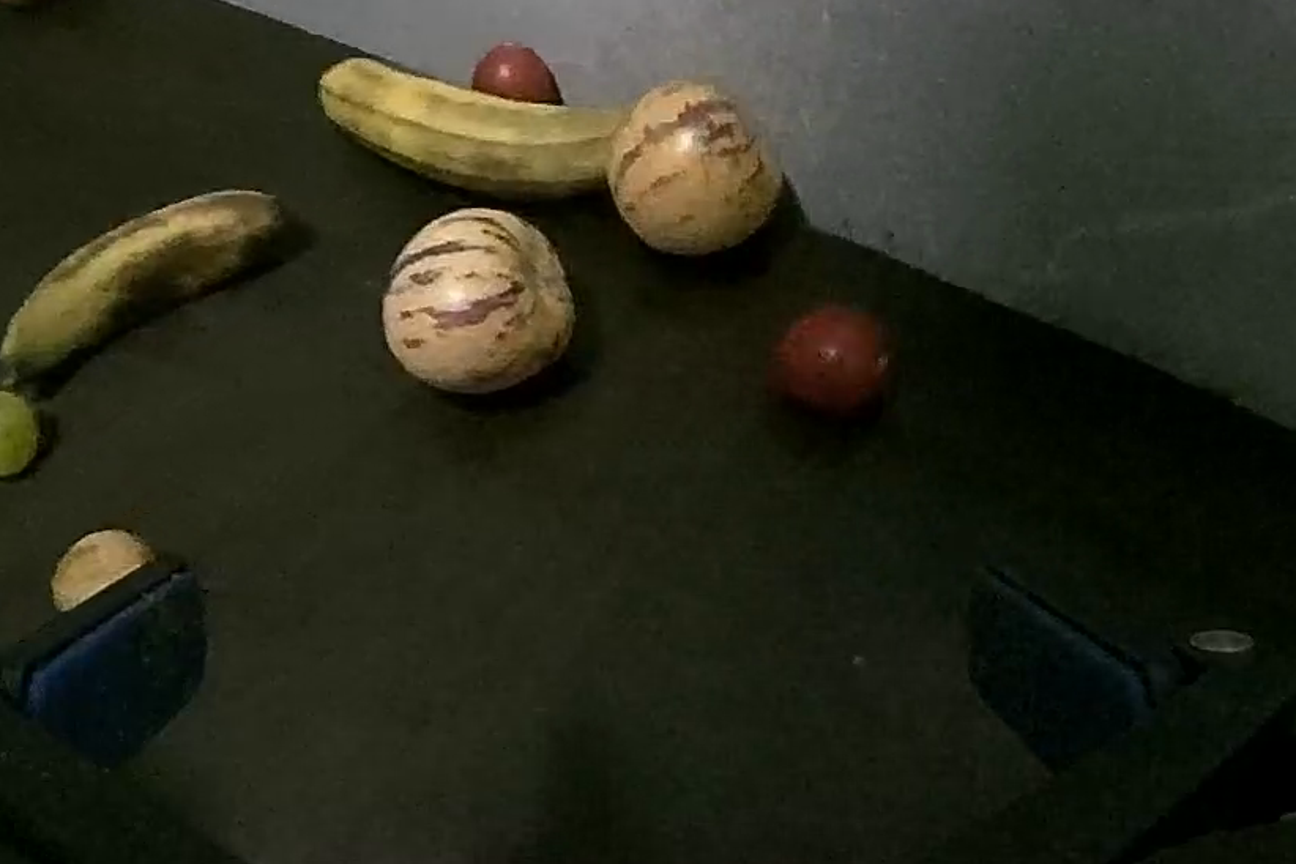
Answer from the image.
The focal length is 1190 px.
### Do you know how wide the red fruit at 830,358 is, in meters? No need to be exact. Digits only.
0.03

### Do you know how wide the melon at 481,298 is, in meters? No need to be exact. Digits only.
0.05

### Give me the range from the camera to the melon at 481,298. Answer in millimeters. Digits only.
303

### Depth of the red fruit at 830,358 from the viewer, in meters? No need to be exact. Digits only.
0.30

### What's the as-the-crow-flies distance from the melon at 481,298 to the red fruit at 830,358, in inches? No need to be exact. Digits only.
4

